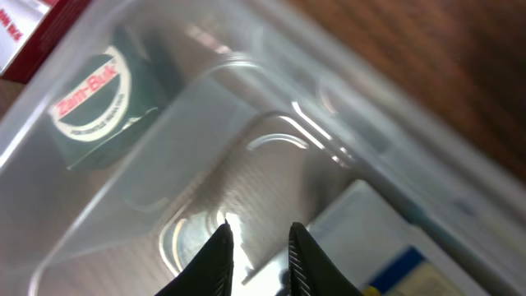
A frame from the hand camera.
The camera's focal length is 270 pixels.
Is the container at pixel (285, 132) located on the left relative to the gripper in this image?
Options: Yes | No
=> No
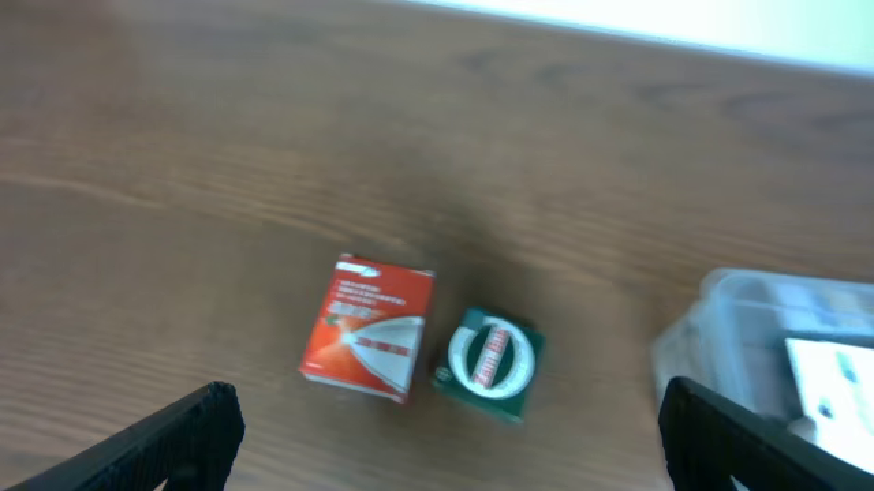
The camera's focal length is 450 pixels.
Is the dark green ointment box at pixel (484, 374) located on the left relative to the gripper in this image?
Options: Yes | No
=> No
